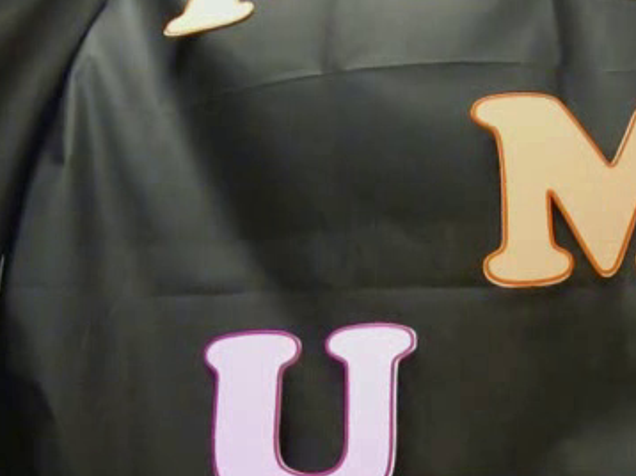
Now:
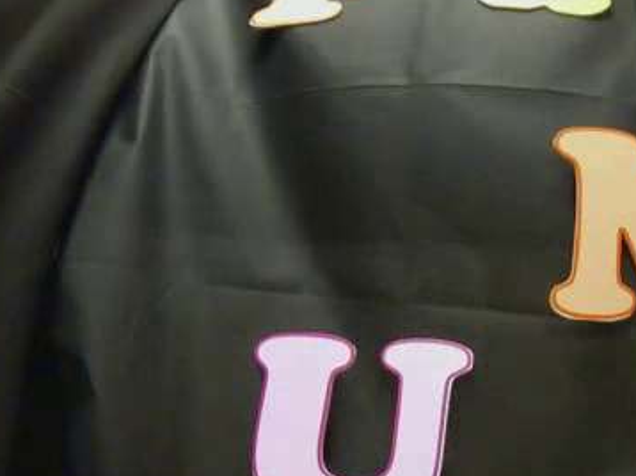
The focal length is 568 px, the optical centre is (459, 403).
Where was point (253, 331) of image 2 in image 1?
[199, 335]
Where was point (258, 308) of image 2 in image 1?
[202, 312]
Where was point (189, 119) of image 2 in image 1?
[114, 135]
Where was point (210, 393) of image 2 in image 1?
[164, 402]
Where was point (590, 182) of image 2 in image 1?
[512, 147]
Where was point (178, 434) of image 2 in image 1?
[138, 445]
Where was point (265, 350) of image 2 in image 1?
[213, 353]
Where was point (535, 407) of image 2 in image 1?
[484, 381]
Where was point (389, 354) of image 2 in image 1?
[334, 343]
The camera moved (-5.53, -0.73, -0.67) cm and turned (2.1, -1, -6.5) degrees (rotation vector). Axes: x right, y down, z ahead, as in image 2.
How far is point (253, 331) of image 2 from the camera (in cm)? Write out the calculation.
In image 1: (199, 335)
Lens distortion: too large to triangulate
Depth by eye ≈ 81.6 cm
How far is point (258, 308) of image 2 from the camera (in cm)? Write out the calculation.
In image 1: (202, 312)
Lens distortion: too large to triangulate
Depth by eye ≈ 81.7 cm
